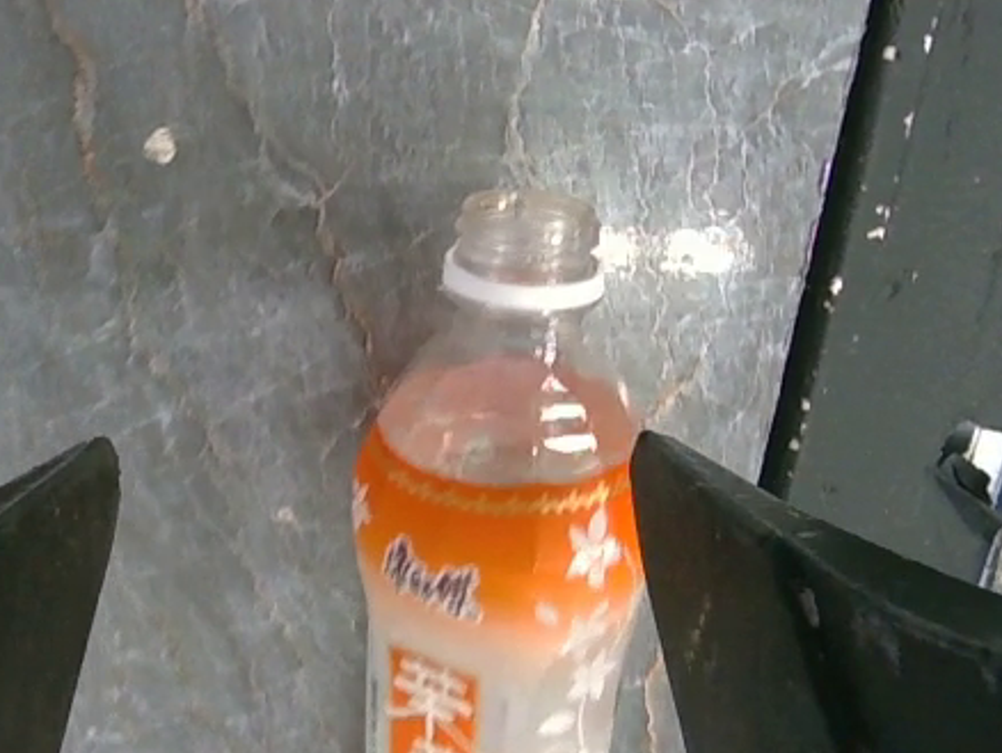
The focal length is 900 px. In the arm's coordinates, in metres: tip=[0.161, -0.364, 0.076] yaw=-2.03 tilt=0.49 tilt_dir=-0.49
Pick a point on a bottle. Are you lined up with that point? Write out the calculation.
Bottle: pixel (495, 520)
Going straight down, the gripper lands at: (372, 313)
Error right in the image ≈ 0.023 m
Error up in the image ≈ -0.020 m
Image right, in the arm's axes = (cos(yaw), sin(yaw)) = (cos(-2.03), sin(-2.03)) = (-0.443, -0.896)
Image up, in the arm's axes = (-sin(yaw), cos(yaw)) = (0.896, -0.443)
Move = error right * image right + error up * image up = 0.023 * (-0.443, -0.896) + (-0.020) * (0.896, -0.443) = (-0.028, -0.012) m
Target = tip + move = (0.161, -0.364) + (-0.028, -0.012) = (0.133, -0.376) m
Length of the move = sqrt((-0.028)^2 + (-0.012)^2) = 0.030 m
Lined up (within 0.02 m)? 0.030 >= 0.02, so no
